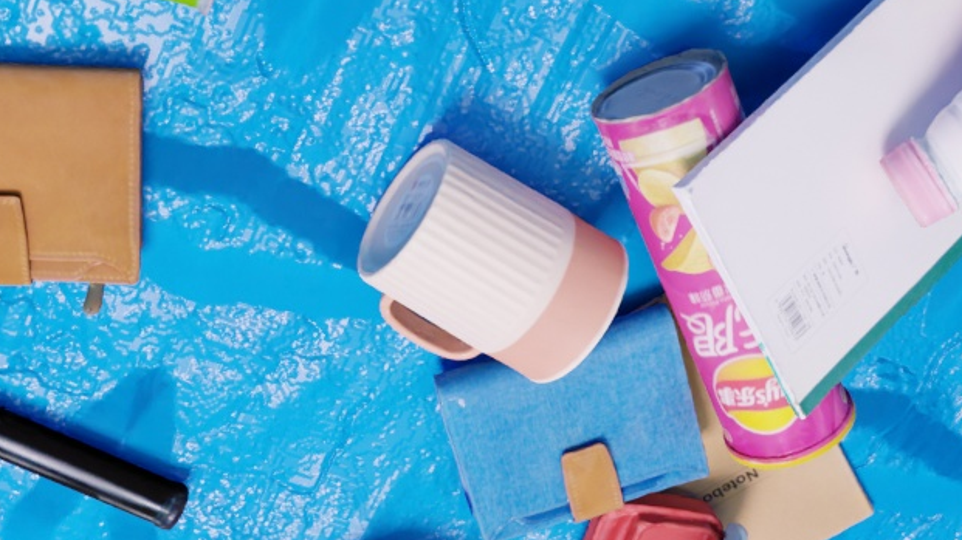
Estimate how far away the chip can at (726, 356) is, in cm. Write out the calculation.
Opposite edges: (649, 63), (797, 462)
Real span parallel to the image plane ≈ 21.4 cm
Span in the image = √((797 − 649)² + (462 − 63)²) = 426 px
Focal length ≈ 1420 px
Depth = focal length × real span ÷ span in the image = 1420 × 21.4 ÷ 426 = 71.3 cm
